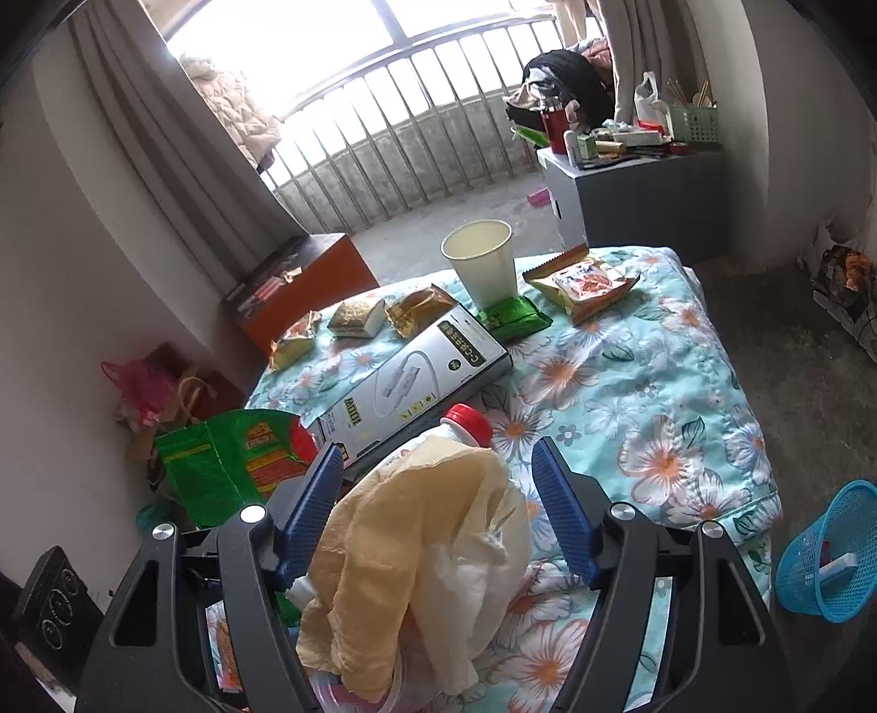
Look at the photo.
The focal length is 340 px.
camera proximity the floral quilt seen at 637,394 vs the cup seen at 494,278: floral quilt
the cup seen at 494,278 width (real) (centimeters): 6.0
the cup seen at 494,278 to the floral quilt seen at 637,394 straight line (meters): 0.180
